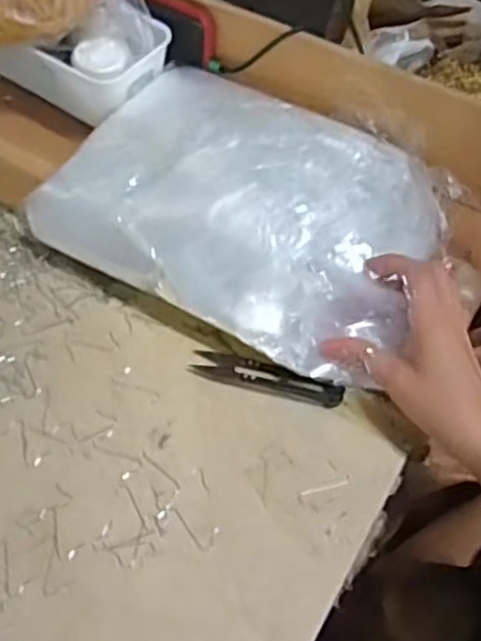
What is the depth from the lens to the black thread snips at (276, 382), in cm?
50.0
